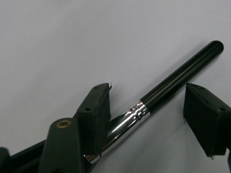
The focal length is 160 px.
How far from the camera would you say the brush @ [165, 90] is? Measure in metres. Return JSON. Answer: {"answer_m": 0.098}
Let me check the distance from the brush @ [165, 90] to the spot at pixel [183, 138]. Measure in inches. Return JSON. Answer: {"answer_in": 1.3}
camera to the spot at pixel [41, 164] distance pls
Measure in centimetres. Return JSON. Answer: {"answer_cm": 4.7}
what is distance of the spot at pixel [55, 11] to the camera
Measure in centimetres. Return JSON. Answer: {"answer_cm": 13.8}
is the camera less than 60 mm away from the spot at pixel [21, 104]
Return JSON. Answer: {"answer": false}
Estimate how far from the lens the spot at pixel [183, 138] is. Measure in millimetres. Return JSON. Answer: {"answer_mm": 97}
